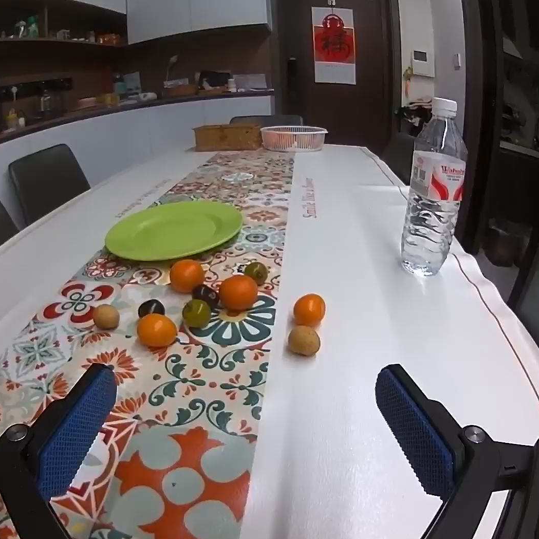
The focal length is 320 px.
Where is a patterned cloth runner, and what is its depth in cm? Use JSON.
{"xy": [151, 507], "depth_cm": 15.4}
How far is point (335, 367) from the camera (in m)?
0.255
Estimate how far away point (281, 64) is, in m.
2.022
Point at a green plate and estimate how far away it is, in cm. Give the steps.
Position in the image: (168, 231)
Opposite edges: (104, 242), (242, 219)
Size in pixels = √((242 - 104)² + (242 - 219)²) = 140 px
Actual size ≈ 21.7 cm
Distance = focal length · actual size / size in pixels = 320 · 21.7 / 140 = 49.6 cm
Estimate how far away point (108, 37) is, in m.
1.679
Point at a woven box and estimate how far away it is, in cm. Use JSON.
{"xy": [222, 136], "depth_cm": 115.0}
